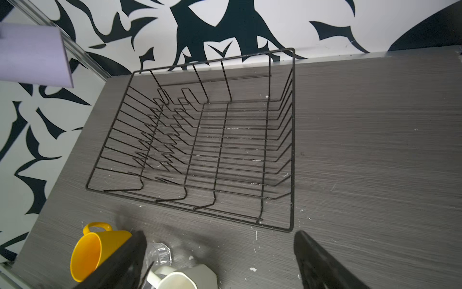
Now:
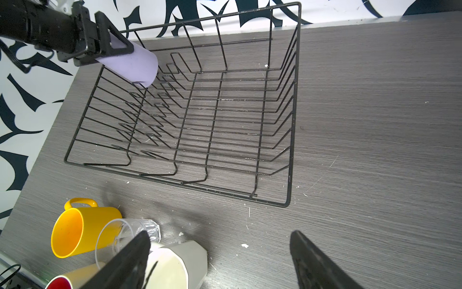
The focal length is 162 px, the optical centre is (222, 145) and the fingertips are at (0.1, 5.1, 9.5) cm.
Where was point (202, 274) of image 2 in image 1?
out of view
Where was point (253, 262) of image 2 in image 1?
[262, 286]
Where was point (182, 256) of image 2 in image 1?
[193, 279]
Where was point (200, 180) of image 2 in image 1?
[209, 205]
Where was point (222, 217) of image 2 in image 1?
[231, 240]
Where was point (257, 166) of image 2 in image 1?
[262, 190]
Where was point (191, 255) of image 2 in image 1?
[202, 278]
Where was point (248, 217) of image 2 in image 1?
[255, 240]
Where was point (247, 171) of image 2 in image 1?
[253, 195]
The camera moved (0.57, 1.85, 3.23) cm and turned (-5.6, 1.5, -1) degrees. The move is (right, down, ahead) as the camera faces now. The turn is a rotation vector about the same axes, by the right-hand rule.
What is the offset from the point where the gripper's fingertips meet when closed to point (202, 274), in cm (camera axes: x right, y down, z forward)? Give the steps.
Match in image 1: out of view, so can't triangulate
Depth by eye ≈ 26.4 cm
Right of the camera ≈ -3.2 cm
Down from the camera ≈ 19.6 cm
From the fingertips = (right, down, depth) - fingertips = (-3.2, 19.6, 26.4) - (0.1, 5.1, 9.5) = (-3.3, 14.5, 16.9) cm
Between the fingers? no
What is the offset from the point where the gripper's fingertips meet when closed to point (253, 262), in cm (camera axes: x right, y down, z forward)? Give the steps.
Match in image 1: (262, 286)
Lens distortion: small
With the camera's turn undone = (262, 286) rotated by (5.6, -1.5, 1) degrees = (253, 260)
Parallax in y = 260 - 262 = -2 px, too small to triangulate
Depth by eye ≈ 29.4 cm
Right of the camera ≈ 5.7 cm
Down from the camera ≈ 19.8 cm
From the fingertips = (right, down, depth) - fingertips = (5.7, 19.8, 29.4) - (0.1, 5.1, 9.5) = (5.6, 14.7, 19.9) cm
Between the fingers? no
